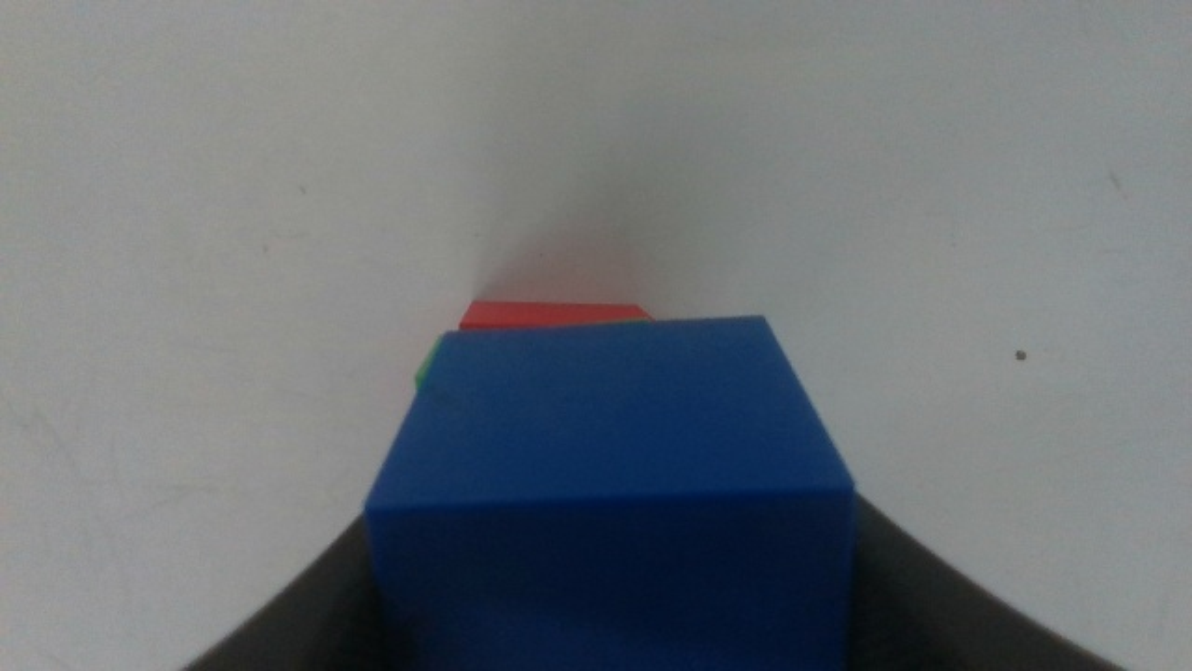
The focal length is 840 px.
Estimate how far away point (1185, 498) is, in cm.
28.3
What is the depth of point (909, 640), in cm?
8.0
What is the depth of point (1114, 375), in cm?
27.3
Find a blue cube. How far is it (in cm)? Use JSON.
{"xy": [609, 502], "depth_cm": 10.1}
